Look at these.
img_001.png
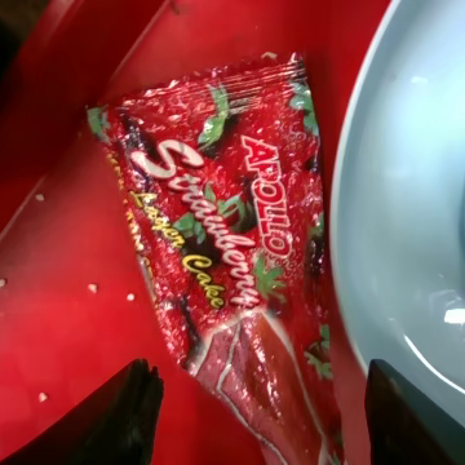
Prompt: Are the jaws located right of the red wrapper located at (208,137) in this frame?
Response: yep

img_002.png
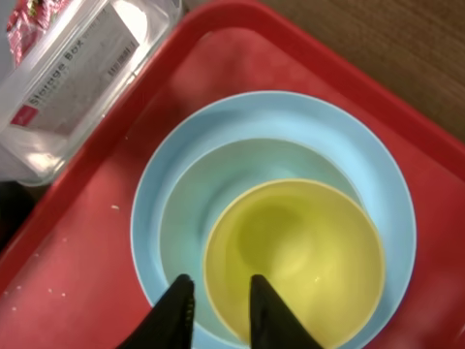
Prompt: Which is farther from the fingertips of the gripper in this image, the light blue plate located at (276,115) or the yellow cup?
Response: the light blue plate

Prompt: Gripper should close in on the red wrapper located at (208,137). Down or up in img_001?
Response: up

